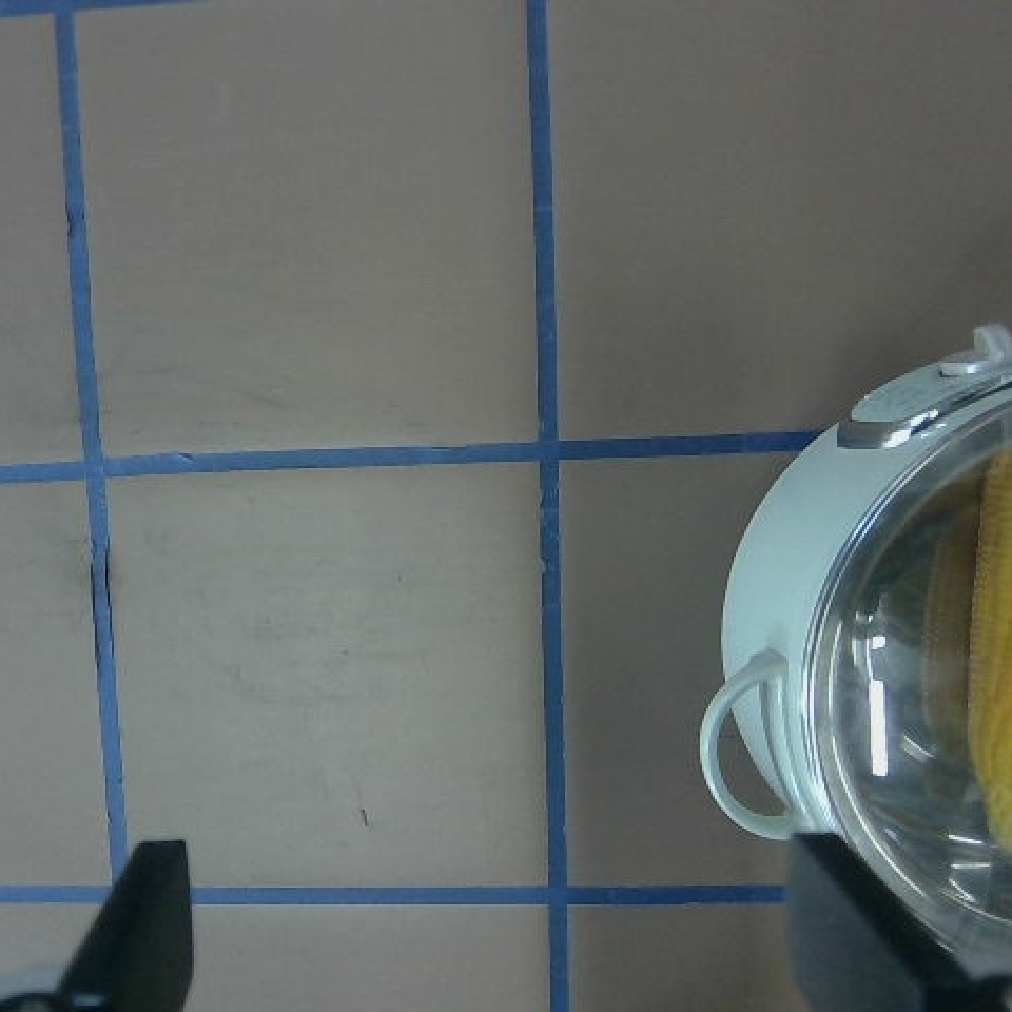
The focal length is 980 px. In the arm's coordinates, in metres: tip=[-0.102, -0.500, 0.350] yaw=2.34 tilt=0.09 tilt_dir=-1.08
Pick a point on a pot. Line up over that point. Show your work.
Pot: at (776, 589)
Going straight down, the gripper lands at: (487, 565)
Gap right in the image ≈ 0.118 m
Gap up in the image ≈ 0.004 m
Image right, in the arm's axes = (cos(yaw), sin(yaw)) = (cos(2.34), sin(2.34)) = (-0.696, 0.718)
Image up, in the arm's axes = (-sin(yaw), cos(yaw)) = (-0.718, -0.696)
Move = gap right × image right + gap up × image up = 0.118 × (-0.696, 0.718) + 0.004 × (-0.718, -0.696) = (-0.085, 0.082) m
New position = tip + move = (-0.102, -0.500) + (-0.085, 0.082) = (-0.187, -0.418) m
Distance to move = √((-0.085)² + 0.082²) = 0.118 m
Lined up before the move (within 0.02 m)? 0.118 ≥ 0.02, so no
